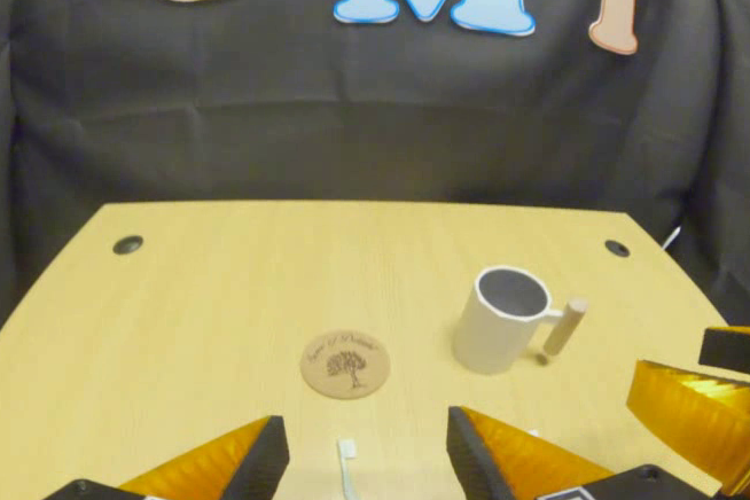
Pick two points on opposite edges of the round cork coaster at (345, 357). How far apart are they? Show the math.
Real span ~ 9.2 cm
Edges: (301, 364), (389, 364)
Apparent span = 389 - 301 = 88 px
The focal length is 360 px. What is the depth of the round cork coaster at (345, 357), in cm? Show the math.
Distance = focal length * real span / apparent span = 360 * 9.2 / 88 = 37.6 cm
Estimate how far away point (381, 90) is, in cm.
67.5
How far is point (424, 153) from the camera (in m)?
0.746
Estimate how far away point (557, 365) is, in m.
0.361
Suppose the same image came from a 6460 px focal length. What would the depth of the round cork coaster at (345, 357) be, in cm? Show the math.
Distance = focal length * real span / apparent span = 6460 * 9.2 / 88 = 675.4 cm
